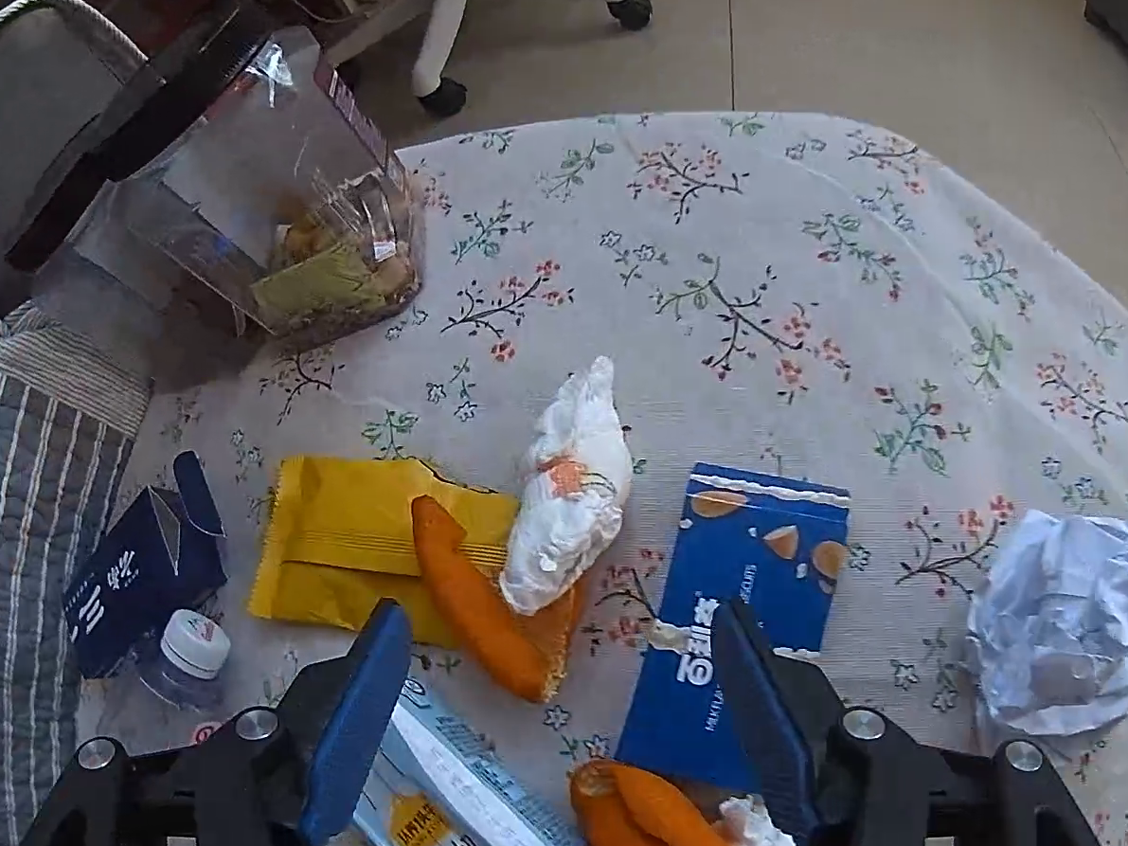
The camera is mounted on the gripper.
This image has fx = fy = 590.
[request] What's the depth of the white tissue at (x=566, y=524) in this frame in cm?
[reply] Looks like 17.6 centimetres.
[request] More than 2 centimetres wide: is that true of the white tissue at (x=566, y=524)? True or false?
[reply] true
